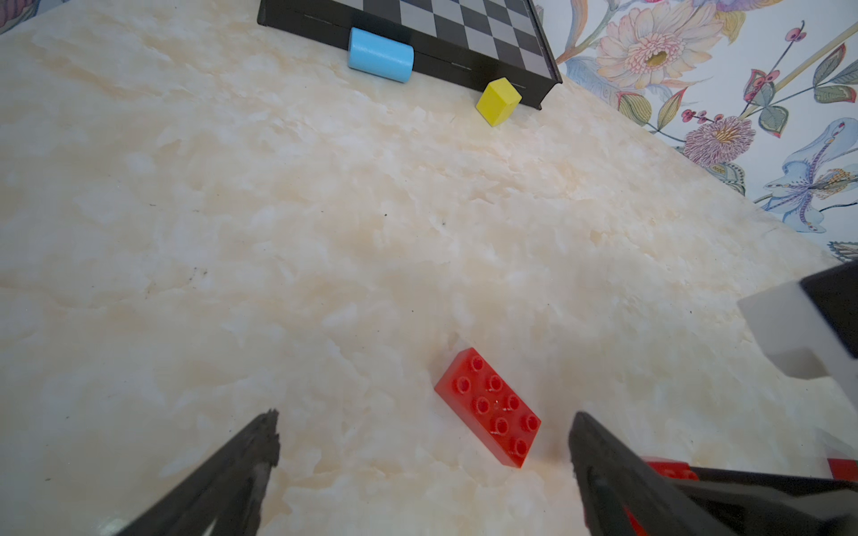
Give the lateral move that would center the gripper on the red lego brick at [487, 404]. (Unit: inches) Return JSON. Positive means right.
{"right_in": 1.5}

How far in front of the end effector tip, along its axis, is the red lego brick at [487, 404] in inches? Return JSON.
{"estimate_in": 2.5}

